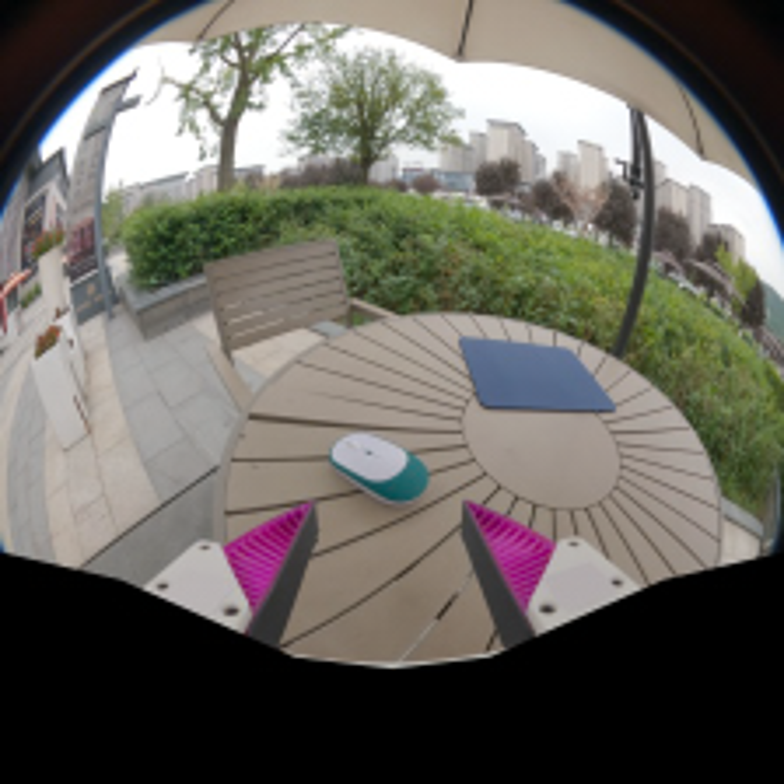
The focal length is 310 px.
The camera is 246 millimeters above the tabletop.
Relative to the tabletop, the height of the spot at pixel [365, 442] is 24 millimeters.
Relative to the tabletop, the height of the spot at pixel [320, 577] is 0 millimeters.
